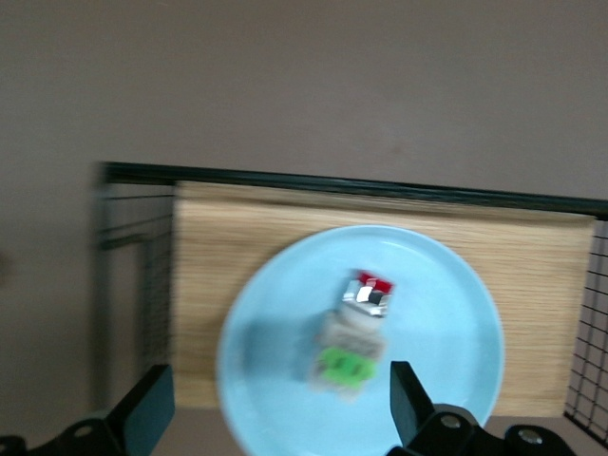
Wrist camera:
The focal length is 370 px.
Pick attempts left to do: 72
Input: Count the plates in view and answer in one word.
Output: One
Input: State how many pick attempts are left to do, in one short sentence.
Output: There are 72 pick attempts left to do.
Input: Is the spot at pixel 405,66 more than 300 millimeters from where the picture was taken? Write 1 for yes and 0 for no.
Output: 1
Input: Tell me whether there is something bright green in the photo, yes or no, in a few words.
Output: Yes, there is.
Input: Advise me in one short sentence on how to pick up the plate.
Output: Grip it by the rim and keep it level so that nothing on it slides off.
